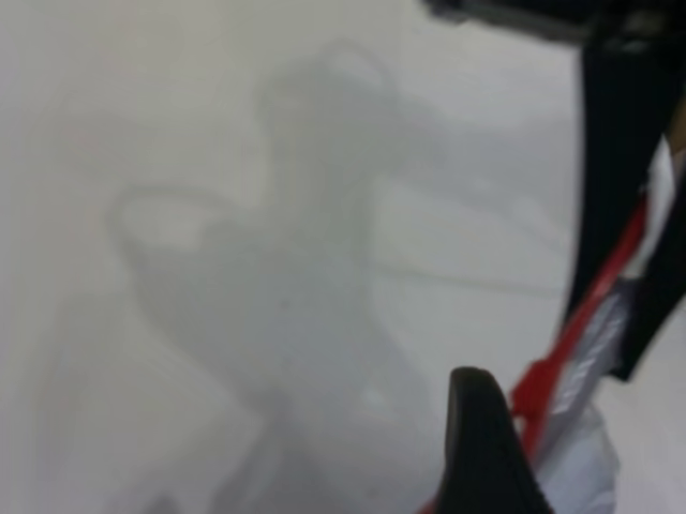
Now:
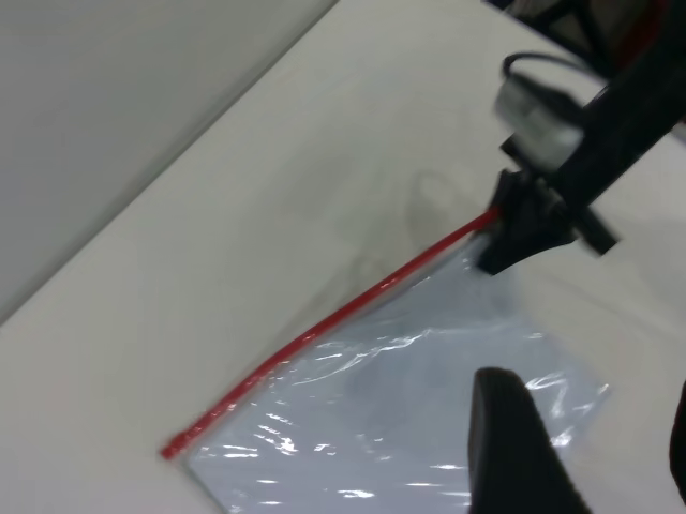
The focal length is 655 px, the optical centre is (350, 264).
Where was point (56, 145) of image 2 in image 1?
out of view
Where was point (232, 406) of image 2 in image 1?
out of view
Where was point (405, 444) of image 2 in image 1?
out of view
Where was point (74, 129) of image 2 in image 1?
out of view
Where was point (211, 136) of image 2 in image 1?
out of view
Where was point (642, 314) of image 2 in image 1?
[523, 201]
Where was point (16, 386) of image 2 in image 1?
out of view
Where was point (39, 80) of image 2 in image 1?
out of view
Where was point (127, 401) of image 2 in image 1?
out of view
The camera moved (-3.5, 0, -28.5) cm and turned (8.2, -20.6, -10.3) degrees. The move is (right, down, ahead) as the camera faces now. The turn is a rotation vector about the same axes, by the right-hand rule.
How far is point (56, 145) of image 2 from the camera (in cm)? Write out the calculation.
Match in image 1: out of view, so can't triangulate
Depth: about 45.8 cm
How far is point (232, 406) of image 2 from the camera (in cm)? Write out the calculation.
Match in image 1: out of view, so can't triangulate
Depth: about 51.3 cm
